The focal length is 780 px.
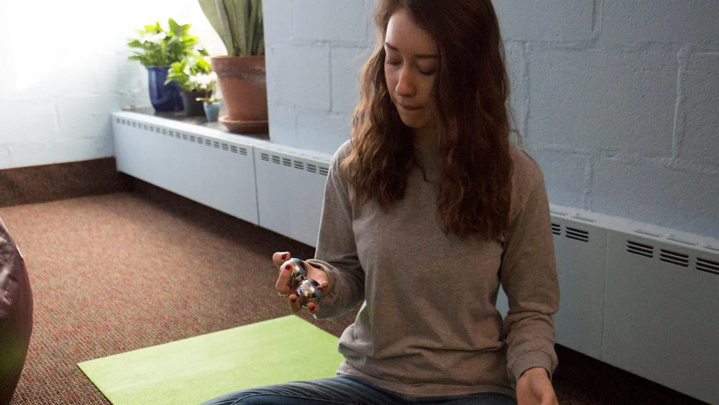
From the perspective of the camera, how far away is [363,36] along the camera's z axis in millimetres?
2411

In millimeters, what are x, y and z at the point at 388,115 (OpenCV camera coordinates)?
(49, -146, 1303)

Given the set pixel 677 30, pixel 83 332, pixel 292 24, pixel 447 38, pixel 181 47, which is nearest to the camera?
pixel 447 38

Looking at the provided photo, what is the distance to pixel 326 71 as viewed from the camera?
2604mm

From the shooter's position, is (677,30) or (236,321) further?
(236,321)

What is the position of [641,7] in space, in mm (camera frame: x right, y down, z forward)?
(587, -406, 1627)

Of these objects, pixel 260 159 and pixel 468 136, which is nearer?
pixel 468 136

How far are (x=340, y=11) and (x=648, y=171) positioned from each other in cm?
119

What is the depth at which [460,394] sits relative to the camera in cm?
120

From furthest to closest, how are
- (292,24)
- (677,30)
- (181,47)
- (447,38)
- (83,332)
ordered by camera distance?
(181,47) > (292,24) > (83,332) > (677,30) > (447,38)

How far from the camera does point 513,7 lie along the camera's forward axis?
189cm

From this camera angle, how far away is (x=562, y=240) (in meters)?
1.78

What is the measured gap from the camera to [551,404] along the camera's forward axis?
1.06m

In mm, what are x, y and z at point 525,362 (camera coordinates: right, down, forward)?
(243, 235, 1139)

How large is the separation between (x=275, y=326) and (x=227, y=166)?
40.7 inches

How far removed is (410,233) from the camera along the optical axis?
125 centimetres

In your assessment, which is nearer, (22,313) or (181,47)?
(22,313)

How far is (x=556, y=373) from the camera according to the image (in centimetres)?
195

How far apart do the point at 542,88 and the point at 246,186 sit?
147 cm

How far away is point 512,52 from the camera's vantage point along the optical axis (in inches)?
75.8

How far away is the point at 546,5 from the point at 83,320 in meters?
1.59

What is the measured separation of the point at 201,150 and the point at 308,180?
2.70 feet

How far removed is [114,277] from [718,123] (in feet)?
6.60
